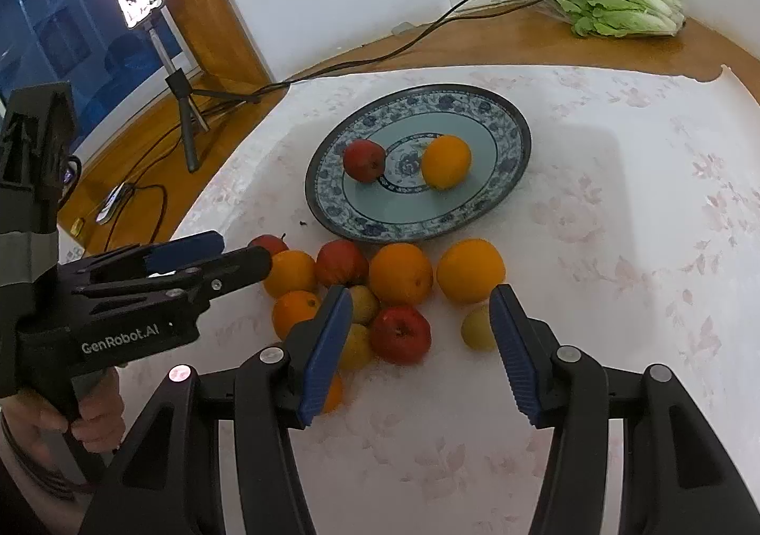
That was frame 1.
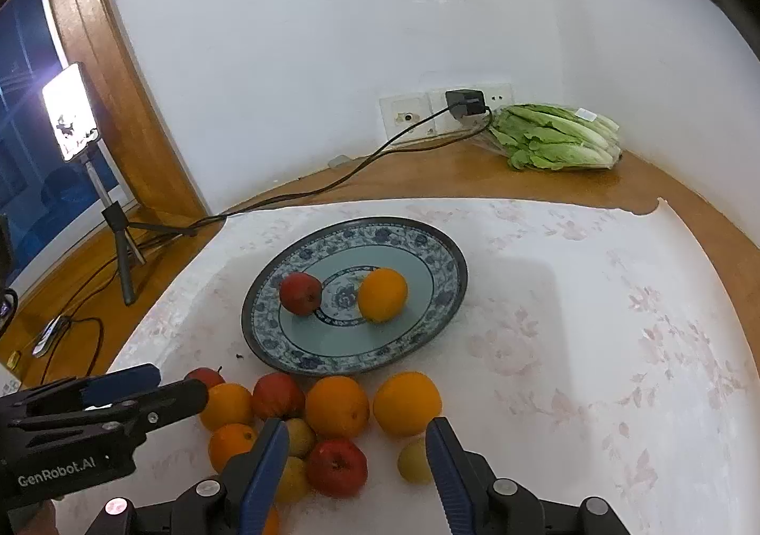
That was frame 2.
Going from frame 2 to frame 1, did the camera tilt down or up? down
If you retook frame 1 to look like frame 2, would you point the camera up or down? up
